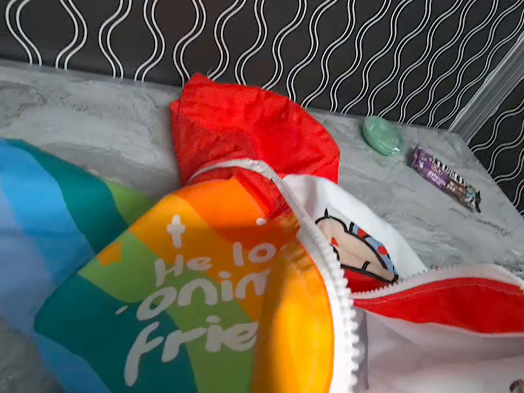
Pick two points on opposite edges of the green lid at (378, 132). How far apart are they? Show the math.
Real span ≈ 7.3 cm
Edges: (364, 118), (400, 154)
Apparent span = √((400 - 364)² + (154 - 118)²) = 51 px
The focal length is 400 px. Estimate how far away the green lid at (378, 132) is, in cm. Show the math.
Distance from the camera = focal length · real span / apparent span = 400 · 7.3 / 51 = 57.3 cm
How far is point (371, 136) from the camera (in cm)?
59.9
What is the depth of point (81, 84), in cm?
41.3
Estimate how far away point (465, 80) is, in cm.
73.8
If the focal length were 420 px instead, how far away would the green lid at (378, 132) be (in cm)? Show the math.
Distance from the camera = focal length · real span / apparent span = 420 · 7.3 / 51 = 60.1 cm
